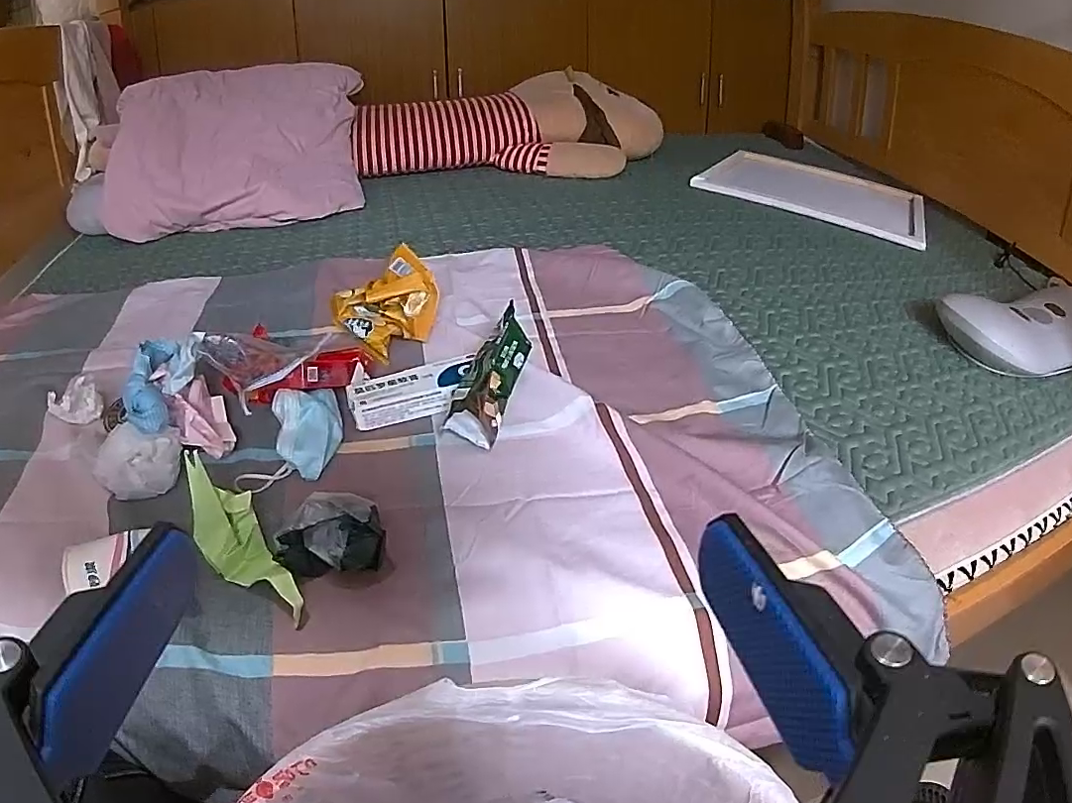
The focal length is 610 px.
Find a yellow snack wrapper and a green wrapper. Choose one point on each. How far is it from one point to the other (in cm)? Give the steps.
Yellow snack wrapper: at (389, 309), depth ≈ 64.4 cm
Green wrapper: at (494, 372), depth ≈ 52.8 cm
Difference in the image plane ≈ 12.0 cm
Depth difference = 64.4 − 52.8 = 11.6 cm
Distance = √(difference in the image plane² + depth difference²) = √(12.0² + 11.6²) = 16.7 cm
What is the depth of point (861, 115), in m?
1.274
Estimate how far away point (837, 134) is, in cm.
139.1
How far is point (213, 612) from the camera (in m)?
0.356
